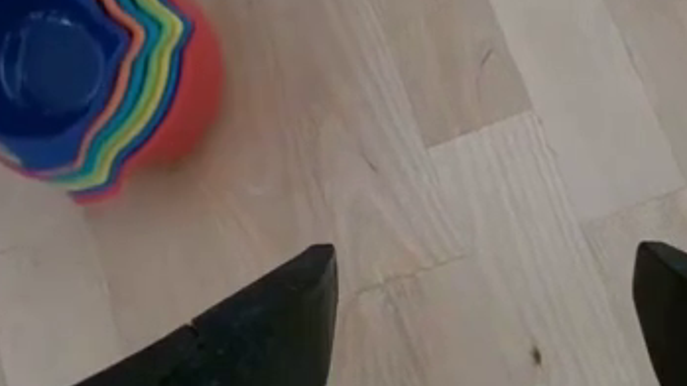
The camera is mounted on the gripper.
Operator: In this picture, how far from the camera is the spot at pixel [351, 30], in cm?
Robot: Approximately 27.5cm
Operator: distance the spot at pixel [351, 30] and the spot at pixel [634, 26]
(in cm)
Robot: Approximately 12.2cm
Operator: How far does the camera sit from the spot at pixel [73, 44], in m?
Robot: Approximately 0.215m
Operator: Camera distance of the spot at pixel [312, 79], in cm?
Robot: Approximately 27.4cm
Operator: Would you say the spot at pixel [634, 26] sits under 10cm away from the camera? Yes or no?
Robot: No
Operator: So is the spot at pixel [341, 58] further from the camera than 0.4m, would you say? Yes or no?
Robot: No
